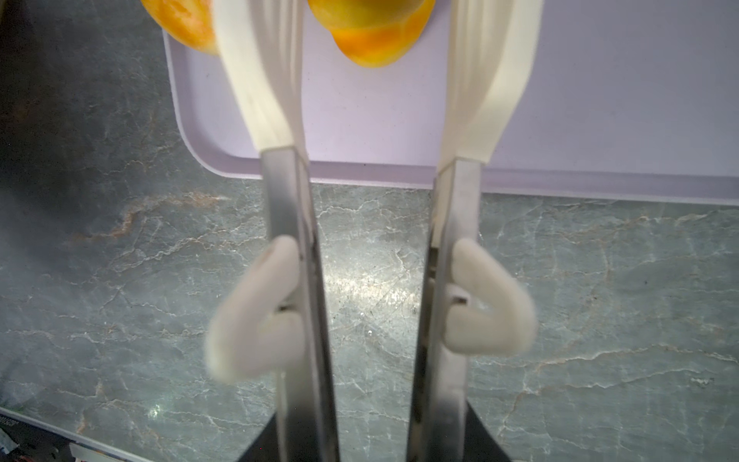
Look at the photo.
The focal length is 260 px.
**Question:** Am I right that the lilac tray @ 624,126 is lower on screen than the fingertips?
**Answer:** No.

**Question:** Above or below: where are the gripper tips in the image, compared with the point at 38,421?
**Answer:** The gripper tips appear above the point at 38,421 in the image.

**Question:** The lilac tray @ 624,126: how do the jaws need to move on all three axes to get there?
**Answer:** Move the gripper 5.0 inches right, 2.7 inches up and 2.9 inches forward.

